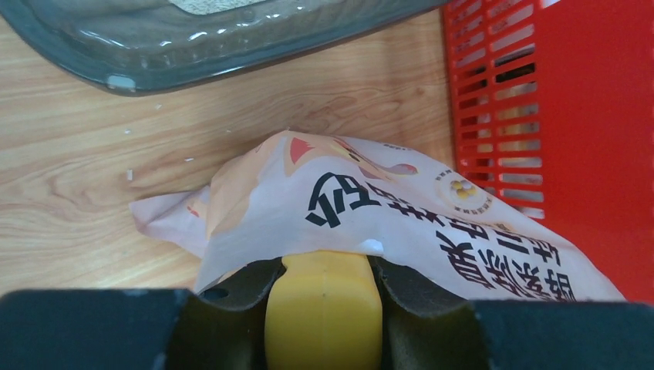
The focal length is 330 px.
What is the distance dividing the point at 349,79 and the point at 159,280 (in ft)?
0.786

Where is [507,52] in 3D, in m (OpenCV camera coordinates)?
(0.152, -0.118, 0.287)

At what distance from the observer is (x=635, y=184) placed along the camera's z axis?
0.215 meters

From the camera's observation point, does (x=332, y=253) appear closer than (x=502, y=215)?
Yes

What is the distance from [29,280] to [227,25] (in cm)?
21.4

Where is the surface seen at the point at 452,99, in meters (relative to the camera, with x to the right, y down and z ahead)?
(0.130, -0.097, 0.363)

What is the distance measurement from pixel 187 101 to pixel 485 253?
0.233m

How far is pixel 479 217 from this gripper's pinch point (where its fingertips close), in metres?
0.103

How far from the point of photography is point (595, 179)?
23.7 cm

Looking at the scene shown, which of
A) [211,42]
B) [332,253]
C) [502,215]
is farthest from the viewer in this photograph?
[502,215]

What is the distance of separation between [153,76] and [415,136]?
0.255 meters

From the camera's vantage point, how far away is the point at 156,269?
0.255 m

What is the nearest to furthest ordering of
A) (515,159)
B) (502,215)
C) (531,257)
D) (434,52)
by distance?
(531,257), (502,215), (515,159), (434,52)

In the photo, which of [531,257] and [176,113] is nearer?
[531,257]

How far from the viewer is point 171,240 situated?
258 millimetres

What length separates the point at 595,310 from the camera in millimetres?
33

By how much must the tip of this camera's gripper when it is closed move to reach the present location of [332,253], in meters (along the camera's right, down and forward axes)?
(0.001, 0.003, -0.047)

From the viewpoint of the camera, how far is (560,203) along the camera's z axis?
26.6 cm

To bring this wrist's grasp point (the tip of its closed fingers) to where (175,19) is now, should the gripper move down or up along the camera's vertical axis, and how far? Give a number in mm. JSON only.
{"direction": "up", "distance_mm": 108}

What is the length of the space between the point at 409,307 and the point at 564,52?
0.269 meters

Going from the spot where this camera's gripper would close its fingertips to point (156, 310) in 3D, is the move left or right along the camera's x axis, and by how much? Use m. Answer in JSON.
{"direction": "left", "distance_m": 0.016}

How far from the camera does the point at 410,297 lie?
71mm

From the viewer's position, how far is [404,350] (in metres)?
0.053

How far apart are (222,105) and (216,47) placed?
0.083 m

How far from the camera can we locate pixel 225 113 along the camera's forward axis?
271 millimetres

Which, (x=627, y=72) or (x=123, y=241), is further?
(x=123, y=241)

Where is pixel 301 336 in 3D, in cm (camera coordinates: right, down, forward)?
(-0.7, 3.3, 7.4)
